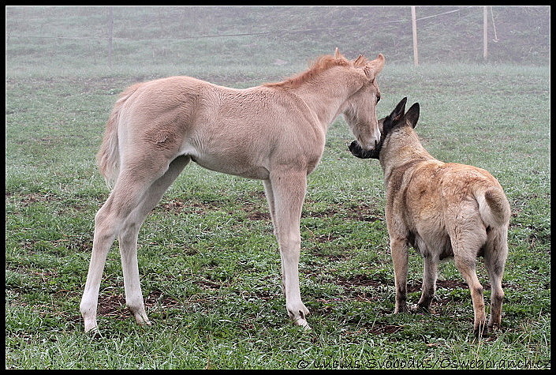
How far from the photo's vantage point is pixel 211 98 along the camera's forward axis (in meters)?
4.89

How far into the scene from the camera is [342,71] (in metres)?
5.65

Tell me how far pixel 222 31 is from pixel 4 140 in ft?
85.1

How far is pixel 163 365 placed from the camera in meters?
3.75

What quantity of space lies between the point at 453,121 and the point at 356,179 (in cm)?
741

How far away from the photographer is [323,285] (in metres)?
5.90

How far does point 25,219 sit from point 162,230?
69.5 inches

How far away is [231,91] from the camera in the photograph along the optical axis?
5066 mm

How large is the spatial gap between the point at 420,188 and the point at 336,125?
12041mm

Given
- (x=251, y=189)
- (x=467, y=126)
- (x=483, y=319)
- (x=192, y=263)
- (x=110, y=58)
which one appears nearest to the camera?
(x=483, y=319)

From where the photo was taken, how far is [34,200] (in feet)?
29.2

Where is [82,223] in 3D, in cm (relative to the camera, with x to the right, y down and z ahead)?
(-243, 45, 775)

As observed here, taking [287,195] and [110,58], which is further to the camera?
[110,58]

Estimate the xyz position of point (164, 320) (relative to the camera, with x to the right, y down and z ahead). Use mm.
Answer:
(-882, 1035, 4852)

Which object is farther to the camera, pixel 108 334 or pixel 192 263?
pixel 192 263

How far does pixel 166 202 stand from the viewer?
29.6 feet

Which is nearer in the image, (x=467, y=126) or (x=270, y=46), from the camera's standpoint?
(x=467, y=126)

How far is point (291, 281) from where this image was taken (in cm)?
499

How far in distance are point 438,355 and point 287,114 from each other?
223cm

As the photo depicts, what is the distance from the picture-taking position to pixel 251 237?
745cm

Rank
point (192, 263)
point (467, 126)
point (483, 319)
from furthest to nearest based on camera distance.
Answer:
point (467, 126), point (192, 263), point (483, 319)

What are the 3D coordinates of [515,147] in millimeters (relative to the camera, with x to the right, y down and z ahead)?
(5268, -893, 13859)

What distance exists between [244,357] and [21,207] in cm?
562
